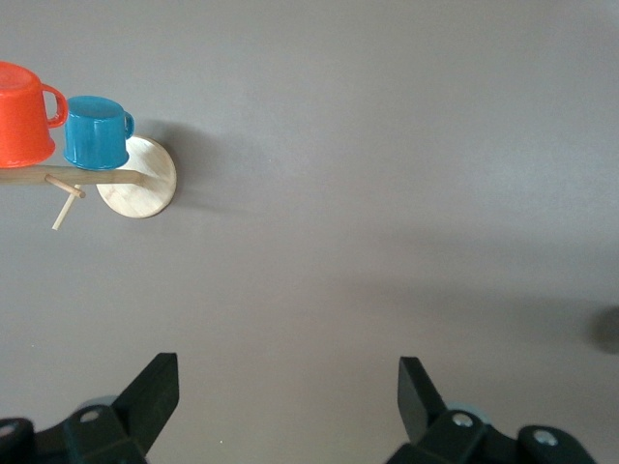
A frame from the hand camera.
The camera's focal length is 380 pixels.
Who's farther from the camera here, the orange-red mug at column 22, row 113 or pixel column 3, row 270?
Pixel column 3, row 270 is more distant.
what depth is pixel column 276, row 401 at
It's 64.9 centimetres away.
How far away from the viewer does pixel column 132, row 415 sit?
Roughly 11.7 centimetres.
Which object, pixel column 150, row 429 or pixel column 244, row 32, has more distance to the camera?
I'd go with pixel column 244, row 32.
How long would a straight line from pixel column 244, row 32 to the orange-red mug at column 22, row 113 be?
It's about 35.1 centimetres.
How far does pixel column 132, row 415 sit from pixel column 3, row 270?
About 71.2 centimetres.
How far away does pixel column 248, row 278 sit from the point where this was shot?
Close to 62.0 centimetres.
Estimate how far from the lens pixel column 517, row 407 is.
Roughly 62.5 centimetres.
